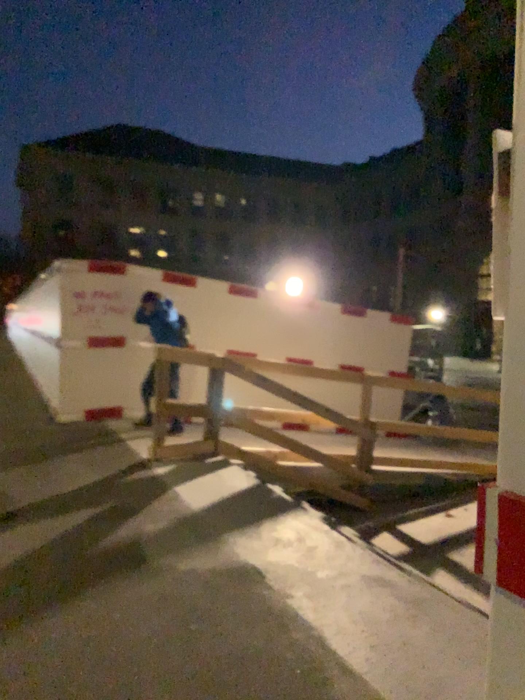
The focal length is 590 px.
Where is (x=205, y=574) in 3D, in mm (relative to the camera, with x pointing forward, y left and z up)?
(3082, 295, -1215)

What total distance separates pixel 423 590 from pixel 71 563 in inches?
73.5

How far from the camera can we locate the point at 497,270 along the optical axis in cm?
93

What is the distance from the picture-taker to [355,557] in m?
3.28

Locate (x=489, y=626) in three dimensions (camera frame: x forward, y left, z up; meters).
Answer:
(0.91, -0.35, -0.44)

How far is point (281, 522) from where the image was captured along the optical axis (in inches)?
149

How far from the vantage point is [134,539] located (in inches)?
140

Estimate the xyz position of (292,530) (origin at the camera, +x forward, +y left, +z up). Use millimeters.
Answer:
(3650, -193, -1167)

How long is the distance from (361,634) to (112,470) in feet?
9.66

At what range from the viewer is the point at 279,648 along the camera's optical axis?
240cm

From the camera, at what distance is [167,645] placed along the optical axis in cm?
243

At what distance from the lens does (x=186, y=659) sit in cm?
233

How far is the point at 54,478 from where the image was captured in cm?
467

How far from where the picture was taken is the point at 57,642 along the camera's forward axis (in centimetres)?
247
